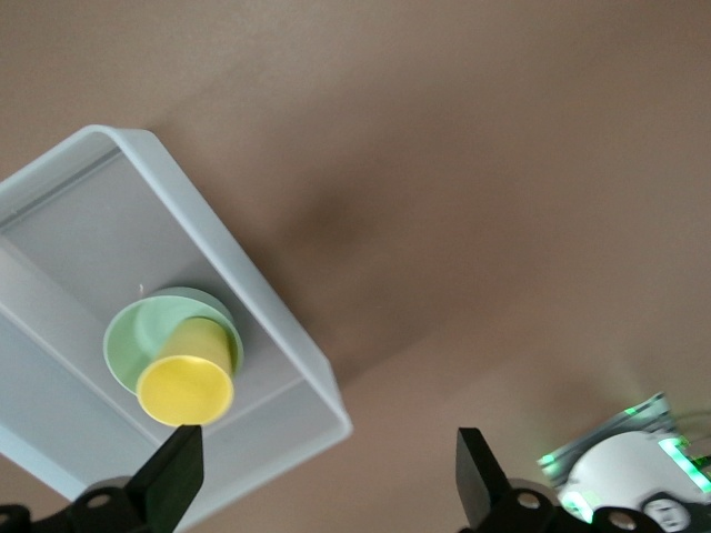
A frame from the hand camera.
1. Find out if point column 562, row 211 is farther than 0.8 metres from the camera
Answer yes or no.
No
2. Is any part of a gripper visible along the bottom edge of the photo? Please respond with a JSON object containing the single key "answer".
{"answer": "yes"}
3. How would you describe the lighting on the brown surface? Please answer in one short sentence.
The lighting is uneven, with soft, diffuse shadows falling across the brown surface.
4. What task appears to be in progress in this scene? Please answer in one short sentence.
The gripper appears to be placing items into a container or retrieving them from it.
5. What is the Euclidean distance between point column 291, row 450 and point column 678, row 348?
Approximately 0.514 metres.
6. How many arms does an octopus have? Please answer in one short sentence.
An octopus has eight arms.
